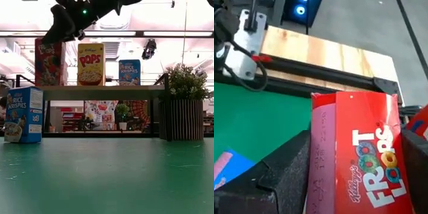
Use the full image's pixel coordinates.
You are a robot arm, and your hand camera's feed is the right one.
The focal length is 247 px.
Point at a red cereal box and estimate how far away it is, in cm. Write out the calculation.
Position in the image: (361, 171)
Opposite edges: (310, 165), (404, 165)
Size in the image = 404 − 310 = 94 px
True size ≈ 3.5 cm
Distance from the camera = focal length × true size / size in the image = 247 × 3.5 / 94 = 9.2 cm
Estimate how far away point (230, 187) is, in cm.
6.1
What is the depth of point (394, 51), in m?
2.10
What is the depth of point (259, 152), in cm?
36.2
